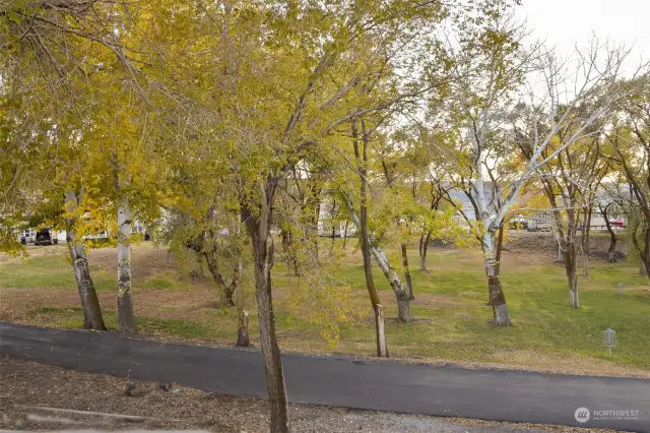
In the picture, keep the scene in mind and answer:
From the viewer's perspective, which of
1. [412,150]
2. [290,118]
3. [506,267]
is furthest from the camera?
[506,267]

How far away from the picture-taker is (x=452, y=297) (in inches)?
1184

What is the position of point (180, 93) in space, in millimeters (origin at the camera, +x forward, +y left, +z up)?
(7297, 1933, 1648)

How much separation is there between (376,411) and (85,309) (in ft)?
37.6

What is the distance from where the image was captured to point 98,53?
29.3 ft

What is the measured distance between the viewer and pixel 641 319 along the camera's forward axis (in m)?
23.8

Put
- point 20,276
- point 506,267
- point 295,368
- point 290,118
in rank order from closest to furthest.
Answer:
point 290,118
point 295,368
point 20,276
point 506,267

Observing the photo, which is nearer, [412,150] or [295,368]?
[295,368]

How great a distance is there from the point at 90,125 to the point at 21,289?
23568 mm

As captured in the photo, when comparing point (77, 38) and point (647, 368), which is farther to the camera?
point (647, 368)

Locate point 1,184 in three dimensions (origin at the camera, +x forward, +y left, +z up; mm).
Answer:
(10094, 5977, 591)

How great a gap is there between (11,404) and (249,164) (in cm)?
575

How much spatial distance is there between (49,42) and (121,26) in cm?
113

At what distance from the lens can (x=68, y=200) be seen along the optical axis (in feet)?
50.3

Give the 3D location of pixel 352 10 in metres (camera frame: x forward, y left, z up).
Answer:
(7.54, -0.39, 2.84)

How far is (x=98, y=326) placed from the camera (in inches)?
669

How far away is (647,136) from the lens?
79.4ft

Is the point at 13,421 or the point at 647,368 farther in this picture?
the point at 647,368

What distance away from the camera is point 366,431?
844 cm

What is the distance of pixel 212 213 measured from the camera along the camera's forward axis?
13766 millimetres

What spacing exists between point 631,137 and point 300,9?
24.7 metres

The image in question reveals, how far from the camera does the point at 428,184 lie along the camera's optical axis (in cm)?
3073

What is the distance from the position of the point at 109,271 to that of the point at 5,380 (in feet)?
82.1
